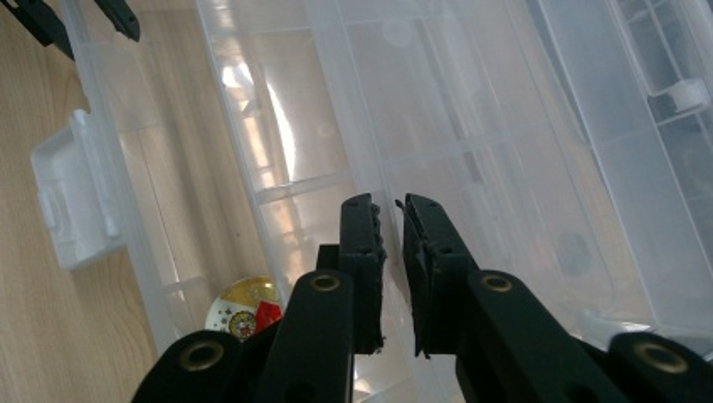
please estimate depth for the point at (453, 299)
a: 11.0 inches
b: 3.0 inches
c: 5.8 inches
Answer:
b
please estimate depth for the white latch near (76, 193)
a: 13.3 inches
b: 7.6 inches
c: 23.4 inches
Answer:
b
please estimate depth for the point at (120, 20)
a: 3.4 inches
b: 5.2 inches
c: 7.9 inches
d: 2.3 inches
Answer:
c
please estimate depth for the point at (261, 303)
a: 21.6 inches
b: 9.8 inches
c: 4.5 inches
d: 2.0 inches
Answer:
b
